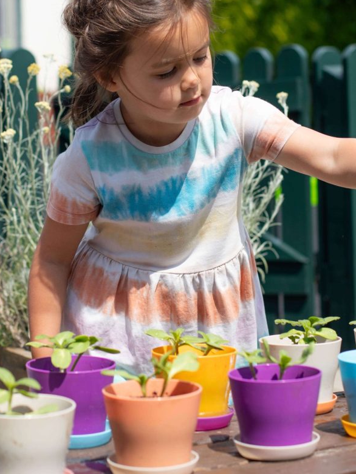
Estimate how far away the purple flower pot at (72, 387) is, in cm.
141.5
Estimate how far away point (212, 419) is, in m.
1.529
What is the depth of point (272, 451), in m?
1.341
